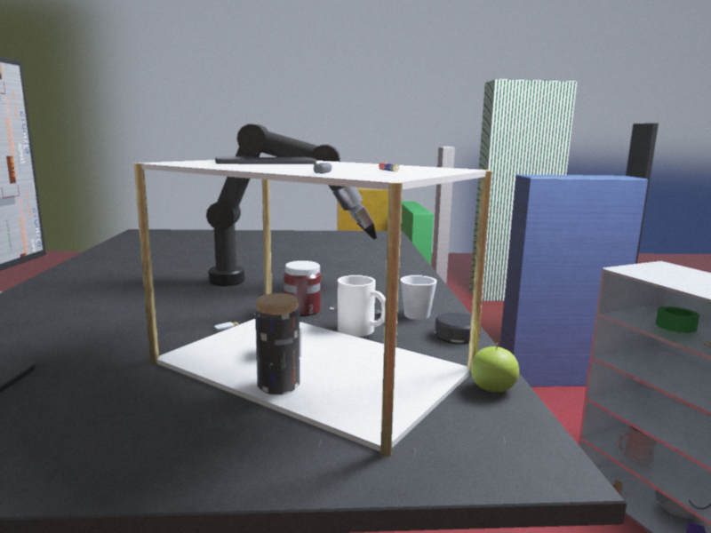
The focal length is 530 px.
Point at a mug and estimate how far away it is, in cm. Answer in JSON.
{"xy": [357, 306], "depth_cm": 98.4}
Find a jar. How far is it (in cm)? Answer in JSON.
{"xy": [304, 285], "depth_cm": 107.9}
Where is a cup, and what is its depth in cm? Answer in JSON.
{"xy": [418, 296], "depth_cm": 107.7}
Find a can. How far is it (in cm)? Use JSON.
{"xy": [453, 328], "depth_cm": 96.3}
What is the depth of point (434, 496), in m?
0.56
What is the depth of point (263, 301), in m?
0.73
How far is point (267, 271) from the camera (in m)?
1.06
